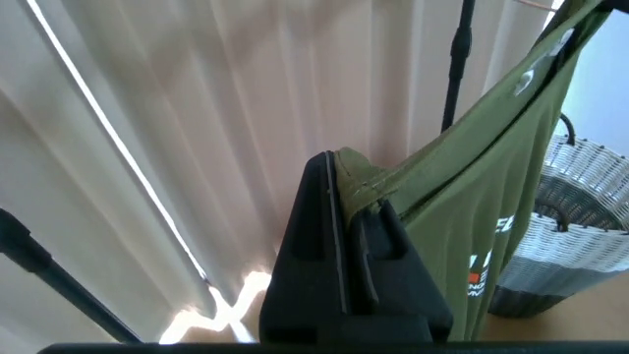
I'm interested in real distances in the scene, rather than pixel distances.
Could you work out the distance between the spot at pixel (159, 124) and the spot at pixel (103, 90)? No need to be exact. Don't use digits. twelve centimetres
How much is the distance from the spot at pixel (160, 216) to the spot at pixel (247, 253)? No need to be exact. Don't use digits. thirty-two centimetres
Can you tell how far the spot at pixel (154, 100) is from the camera? No need to be exact. Don't use digits. sixty-two centimetres
Farther one, the spot at pixel (247, 253) or the spot at pixel (159, 124)? the spot at pixel (247, 253)
am i right that the spot at pixel (103, 90) is further from camera than the spot at pixel (160, 216) no
distance camera the spot at pixel (270, 240)
No need to be exact. Don't use digits. ninety-eight centimetres
the depth at the spot at pixel (580, 312)? No need to be exact. Don't use digits. ninety-one centimetres
